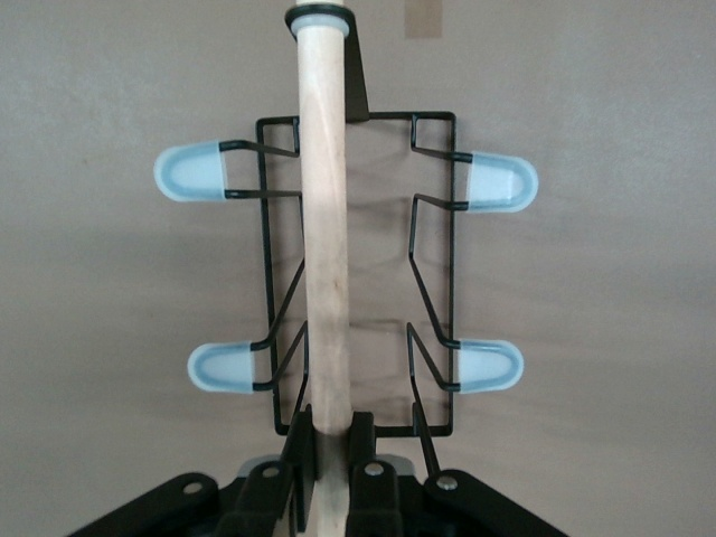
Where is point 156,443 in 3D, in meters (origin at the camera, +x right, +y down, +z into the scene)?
(-0.163, 0.135, 0.342)

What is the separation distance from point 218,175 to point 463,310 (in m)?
0.209

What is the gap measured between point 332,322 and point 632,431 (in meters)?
0.296

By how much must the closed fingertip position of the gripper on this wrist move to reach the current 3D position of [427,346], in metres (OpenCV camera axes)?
(0.059, -0.009, 0.151)

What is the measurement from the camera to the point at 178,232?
0.309 metres

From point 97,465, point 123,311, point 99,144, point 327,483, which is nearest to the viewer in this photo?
point 327,483

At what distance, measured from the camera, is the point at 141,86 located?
0.292 m

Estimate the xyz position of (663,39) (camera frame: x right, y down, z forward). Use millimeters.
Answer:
(190, -147, 270)

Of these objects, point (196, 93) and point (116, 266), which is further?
point (116, 266)

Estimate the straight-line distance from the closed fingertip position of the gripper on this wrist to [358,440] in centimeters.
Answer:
2.8

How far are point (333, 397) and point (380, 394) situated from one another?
19.1 centimetres

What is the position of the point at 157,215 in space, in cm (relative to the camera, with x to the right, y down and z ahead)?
(-14.5, -4.1, 30.7)

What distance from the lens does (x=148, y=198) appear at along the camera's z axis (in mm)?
305

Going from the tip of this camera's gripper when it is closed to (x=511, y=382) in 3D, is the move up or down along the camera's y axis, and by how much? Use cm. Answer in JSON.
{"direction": "up", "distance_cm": 2.2}

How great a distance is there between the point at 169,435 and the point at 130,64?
27.4 cm

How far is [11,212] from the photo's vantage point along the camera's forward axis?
1.025ft

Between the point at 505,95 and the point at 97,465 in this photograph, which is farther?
the point at 97,465

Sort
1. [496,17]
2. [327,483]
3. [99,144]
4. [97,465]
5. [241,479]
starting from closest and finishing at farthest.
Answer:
[241,479] → [327,483] → [496,17] → [99,144] → [97,465]

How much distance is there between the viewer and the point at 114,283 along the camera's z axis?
31.8cm

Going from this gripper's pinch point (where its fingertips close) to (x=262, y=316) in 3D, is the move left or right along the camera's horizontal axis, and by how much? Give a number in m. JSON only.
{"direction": "left", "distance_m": 0.062}

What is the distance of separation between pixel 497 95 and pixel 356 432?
0.774ft

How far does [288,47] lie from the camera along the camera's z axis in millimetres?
282

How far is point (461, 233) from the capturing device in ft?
0.981

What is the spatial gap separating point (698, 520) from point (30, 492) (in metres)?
0.531

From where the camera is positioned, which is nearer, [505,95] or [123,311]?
[505,95]

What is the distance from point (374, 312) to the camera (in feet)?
1.026

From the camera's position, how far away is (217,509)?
0.360ft
